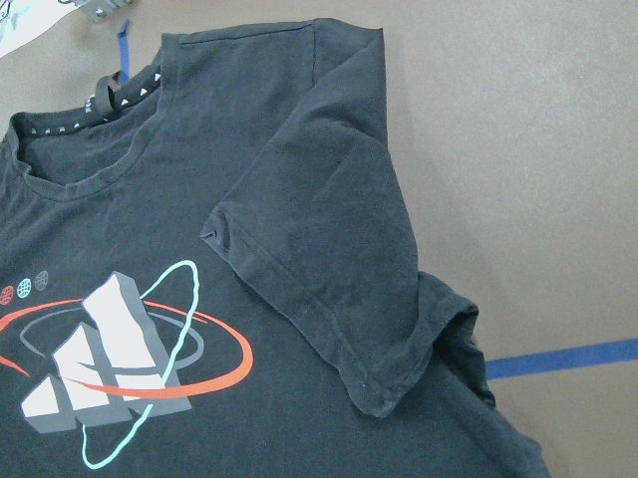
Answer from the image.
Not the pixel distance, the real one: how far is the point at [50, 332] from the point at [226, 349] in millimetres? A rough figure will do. 171 mm
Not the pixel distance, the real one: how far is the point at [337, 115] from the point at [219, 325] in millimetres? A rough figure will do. 164 mm
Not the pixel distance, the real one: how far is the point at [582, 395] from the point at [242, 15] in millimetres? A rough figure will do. 364 mm
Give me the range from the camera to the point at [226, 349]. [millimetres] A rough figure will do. 313 mm
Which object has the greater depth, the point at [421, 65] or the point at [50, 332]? the point at [50, 332]
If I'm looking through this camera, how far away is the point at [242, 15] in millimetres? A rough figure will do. 385 mm
